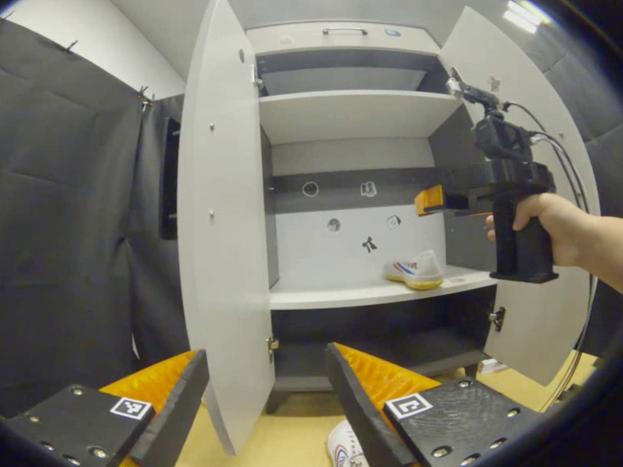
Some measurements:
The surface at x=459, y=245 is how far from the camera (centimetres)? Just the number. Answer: 57.3
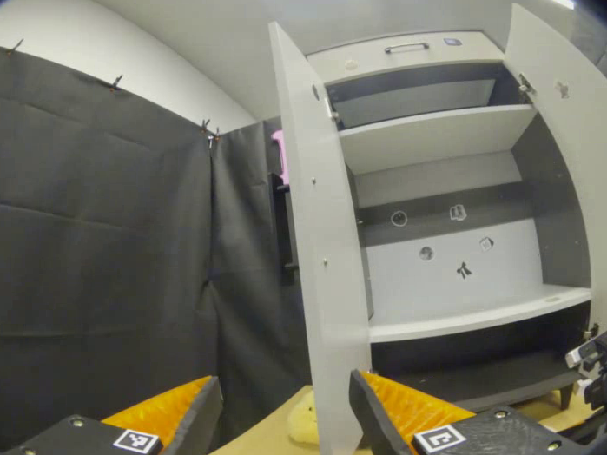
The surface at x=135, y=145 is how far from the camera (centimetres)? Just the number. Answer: 97.3
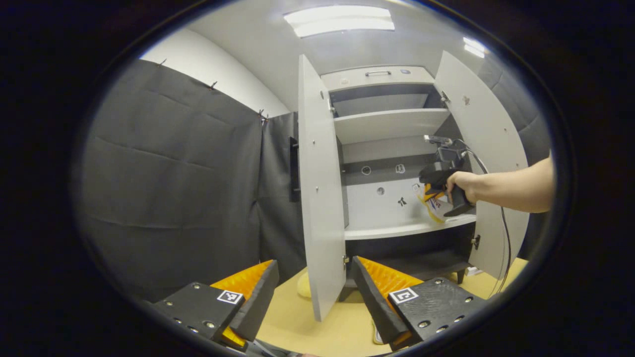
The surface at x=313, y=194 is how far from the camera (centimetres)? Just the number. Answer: 26.3
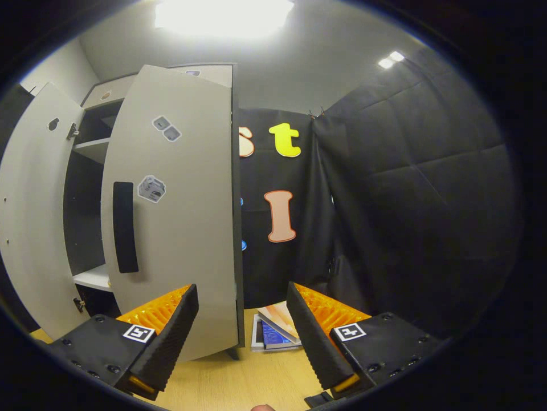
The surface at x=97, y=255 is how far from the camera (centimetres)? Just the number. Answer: 38.3
